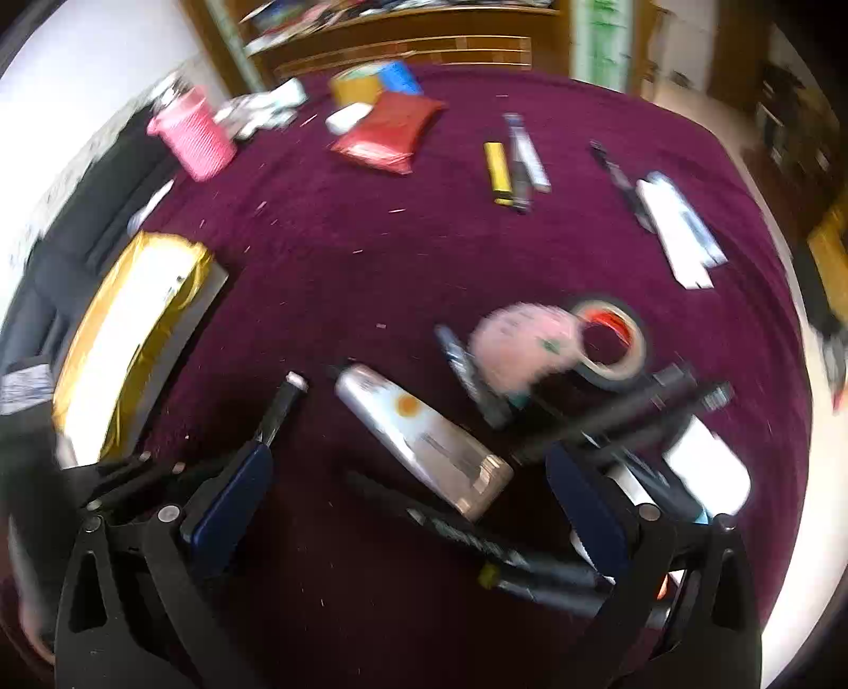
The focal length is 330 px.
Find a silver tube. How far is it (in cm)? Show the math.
Position in the image: (419, 440)
Endpoints: (398, 459), (437, 412)
Size in the image = √((437 − 398)² + (459 − 412)²) = 61 px
Actual size ≈ 3.2 cm
Depth = focal length × actual size / size in the image = 330 × 3.2 / 61 = 17.3 cm
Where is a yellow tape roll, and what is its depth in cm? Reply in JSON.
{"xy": [358, 88], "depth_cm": 34.6}
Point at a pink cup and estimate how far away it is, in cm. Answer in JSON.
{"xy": [194, 135], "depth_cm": 31.1}
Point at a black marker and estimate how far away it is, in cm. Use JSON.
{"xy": [477, 536], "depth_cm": 13.6}
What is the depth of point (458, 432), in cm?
16.7
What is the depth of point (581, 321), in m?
0.173
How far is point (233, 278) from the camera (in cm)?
26.5
